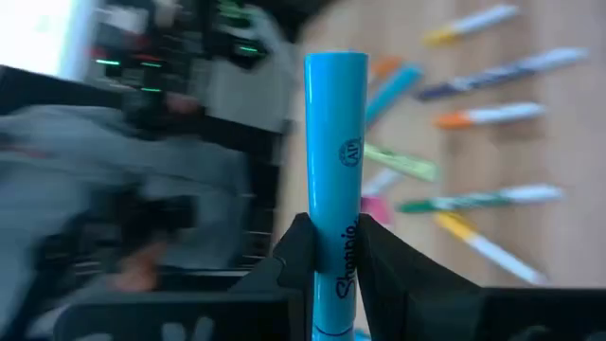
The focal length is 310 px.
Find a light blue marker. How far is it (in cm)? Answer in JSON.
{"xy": [335, 69], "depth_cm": 8.2}
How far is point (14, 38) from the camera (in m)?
1.71
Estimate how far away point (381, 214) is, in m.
0.34
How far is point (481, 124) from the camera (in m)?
0.27
